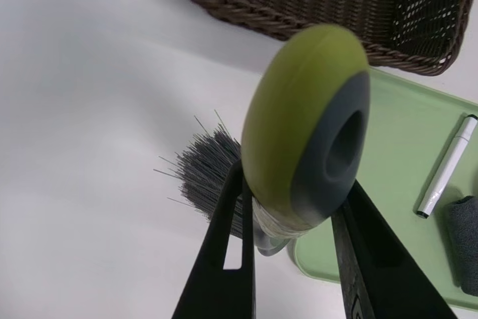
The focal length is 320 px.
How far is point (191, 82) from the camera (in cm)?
37.8
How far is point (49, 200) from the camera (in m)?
0.349
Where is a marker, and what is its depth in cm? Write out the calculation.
Position in the image: (461, 139)
Endpoints: (421, 216), (473, 115)
Span in pixels = √((473 - 421)² + (216 - 115)²) = 114 px
Physical span ≈ 15.4 cm
Distance = focal length × physical span / span in pixels = 320 × 15.4 / 114 = 43.2 cm
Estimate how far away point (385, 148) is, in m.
0.415
